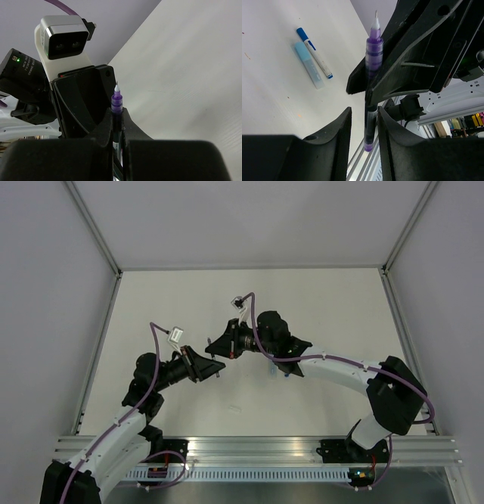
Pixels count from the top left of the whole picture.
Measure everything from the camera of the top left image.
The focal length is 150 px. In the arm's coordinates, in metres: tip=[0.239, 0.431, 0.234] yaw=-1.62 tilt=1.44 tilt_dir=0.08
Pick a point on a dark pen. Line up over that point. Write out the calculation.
Dark pen: pixel (116, 101)
Going straight down, the gripper lands at: (197, 141)
Gap right in the image: about 0.021 m (as if seen from straight overhead; perspective puts the point's pixel left of the landing spot)
Gap up in the image: about -0.004 m
Image right, in the arm's axes = (cos(yaw), sin(yaw)) = (cos(-1.62), sin(-1.62)) = (-0.049, -0.999)
Image up, in the arm's axes = (-sin(yaw), cos(yaw)) = (0.999, -0.049)
Move = gap right * image right + gap up * image up = 0.021 * (-0.049, -0.999) + (-0.004) * (0.999, -0.049) = (-0.005, -0.021) m
New position = tip + move = (0.239, 0.431) + (-0.005, -0.021) = (0.234, 0.410) m
Distance to move = sqrt((-0.005)^2 + (-0.021)^2) = 0.022 m
Already lined up (within 0.02 m)? 0.022 >= 0.02, so no
